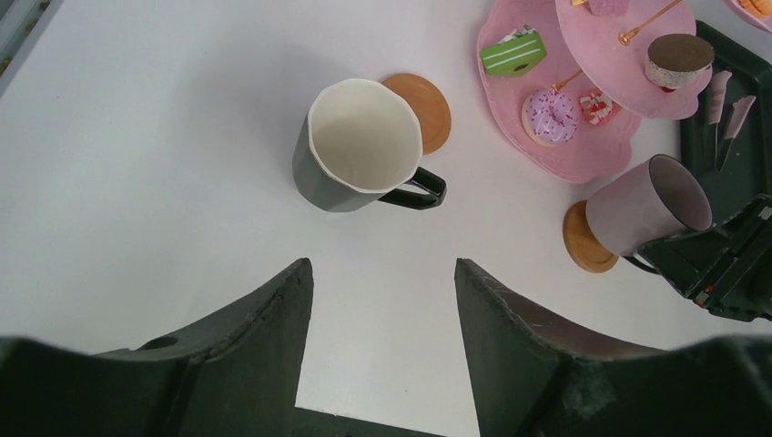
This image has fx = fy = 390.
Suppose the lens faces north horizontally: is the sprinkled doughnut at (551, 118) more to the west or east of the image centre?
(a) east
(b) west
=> a
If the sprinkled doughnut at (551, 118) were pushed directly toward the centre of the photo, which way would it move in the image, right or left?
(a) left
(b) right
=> a
